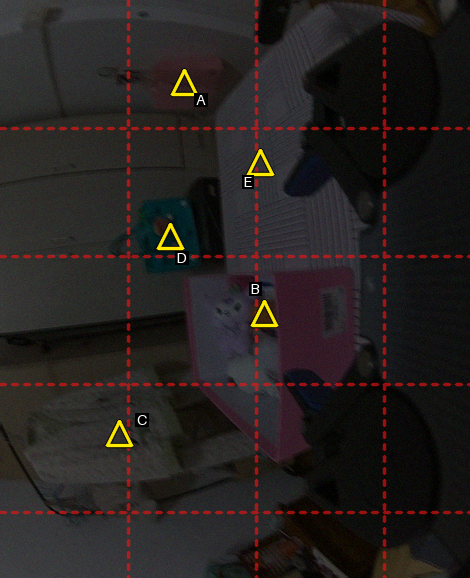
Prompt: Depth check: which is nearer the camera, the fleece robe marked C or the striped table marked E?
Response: the striped table

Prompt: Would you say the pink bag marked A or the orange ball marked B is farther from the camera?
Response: the pink bag

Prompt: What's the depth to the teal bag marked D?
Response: about 1.040 metres

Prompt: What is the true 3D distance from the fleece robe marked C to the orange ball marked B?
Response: about 0.789 metres

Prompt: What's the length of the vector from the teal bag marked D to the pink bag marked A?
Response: about 0.676 metres

